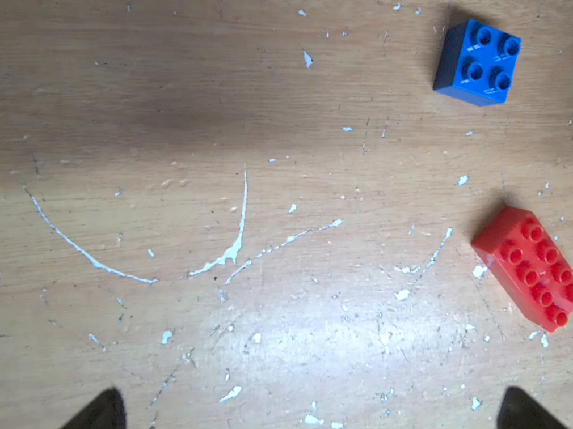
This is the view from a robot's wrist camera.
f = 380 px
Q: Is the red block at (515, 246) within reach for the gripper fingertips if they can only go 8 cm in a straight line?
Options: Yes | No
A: No
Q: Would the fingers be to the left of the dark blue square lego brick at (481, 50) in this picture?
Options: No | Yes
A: Yes
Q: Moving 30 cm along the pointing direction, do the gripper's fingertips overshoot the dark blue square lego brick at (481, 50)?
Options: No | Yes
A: Yes
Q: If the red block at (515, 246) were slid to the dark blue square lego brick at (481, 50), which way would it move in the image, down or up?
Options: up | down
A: up
